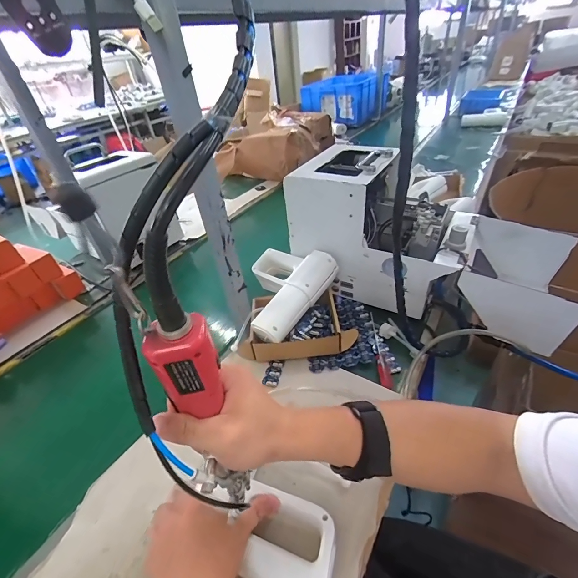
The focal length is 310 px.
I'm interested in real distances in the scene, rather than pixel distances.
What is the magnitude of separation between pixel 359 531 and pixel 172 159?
45.2 cm

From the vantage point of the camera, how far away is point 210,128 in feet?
0.57

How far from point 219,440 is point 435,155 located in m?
1.64

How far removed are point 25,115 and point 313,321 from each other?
0.68 metres

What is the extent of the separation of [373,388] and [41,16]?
605 mm

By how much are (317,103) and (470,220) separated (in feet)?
5.73

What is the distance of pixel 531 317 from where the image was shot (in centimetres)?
51.7

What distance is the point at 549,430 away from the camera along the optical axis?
27.7cm

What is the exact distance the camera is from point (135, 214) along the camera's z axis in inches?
6.63

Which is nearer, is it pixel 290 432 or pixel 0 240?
pixel 290 432

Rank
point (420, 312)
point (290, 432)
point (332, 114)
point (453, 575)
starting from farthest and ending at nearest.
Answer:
point (332, 114) → point (420, 312) → point (453, 575) → point (290, 432)

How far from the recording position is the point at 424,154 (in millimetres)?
1514

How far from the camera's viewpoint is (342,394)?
529 mm

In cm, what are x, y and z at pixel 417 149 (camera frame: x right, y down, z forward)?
(69.3, -75.5, 168.3)

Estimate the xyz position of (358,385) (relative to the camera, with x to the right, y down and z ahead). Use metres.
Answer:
(0.120, 0.165, 0.534)

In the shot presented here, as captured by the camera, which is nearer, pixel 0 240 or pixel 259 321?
pixel 259 321

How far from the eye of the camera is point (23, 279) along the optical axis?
75.9cm

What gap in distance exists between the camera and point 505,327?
54.8 cm

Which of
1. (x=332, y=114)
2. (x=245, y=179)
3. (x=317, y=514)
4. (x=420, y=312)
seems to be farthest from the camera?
(x=332, y=114)

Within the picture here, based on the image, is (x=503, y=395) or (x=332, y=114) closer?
(x=503, y=395)

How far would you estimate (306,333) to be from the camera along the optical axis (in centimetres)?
59.6

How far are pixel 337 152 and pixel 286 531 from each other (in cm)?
67.6

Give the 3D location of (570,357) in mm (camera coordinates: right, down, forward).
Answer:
(776, 189, 856)
